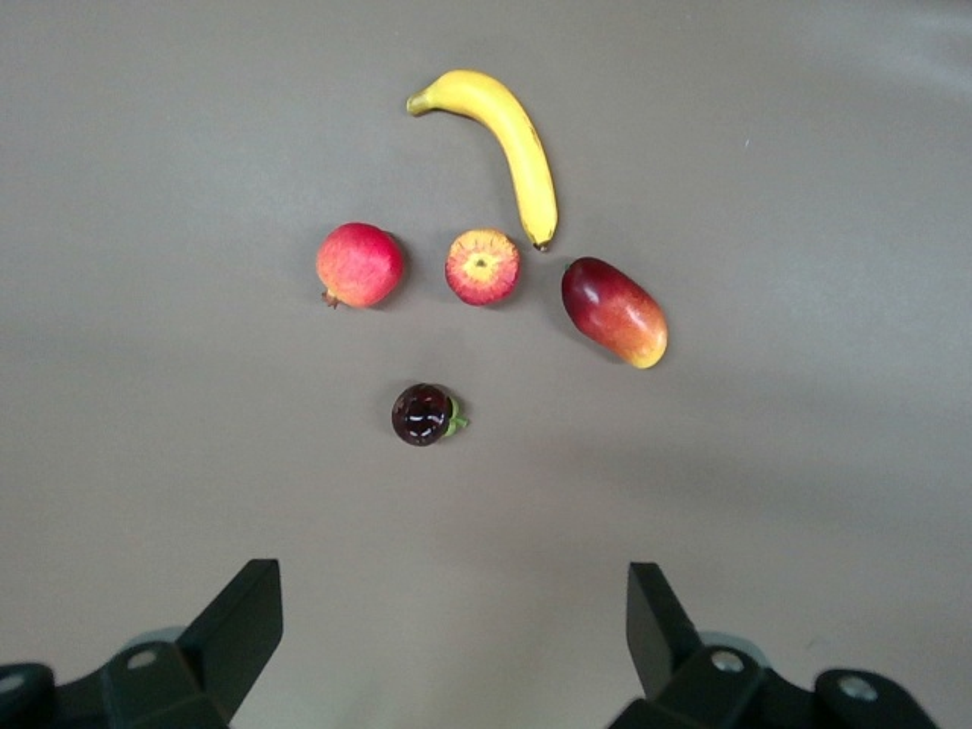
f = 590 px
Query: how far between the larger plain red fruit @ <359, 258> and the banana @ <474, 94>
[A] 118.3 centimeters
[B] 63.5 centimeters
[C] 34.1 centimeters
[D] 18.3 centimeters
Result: D
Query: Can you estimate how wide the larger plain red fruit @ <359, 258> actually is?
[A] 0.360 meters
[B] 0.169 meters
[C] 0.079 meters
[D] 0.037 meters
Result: C
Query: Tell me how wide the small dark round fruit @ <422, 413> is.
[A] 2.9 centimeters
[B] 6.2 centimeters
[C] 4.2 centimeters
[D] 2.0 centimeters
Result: B
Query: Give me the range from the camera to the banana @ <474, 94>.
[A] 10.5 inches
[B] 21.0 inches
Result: B
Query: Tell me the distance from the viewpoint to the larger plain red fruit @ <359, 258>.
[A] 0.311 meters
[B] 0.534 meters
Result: B
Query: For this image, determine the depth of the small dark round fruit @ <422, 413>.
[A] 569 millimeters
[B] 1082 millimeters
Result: A
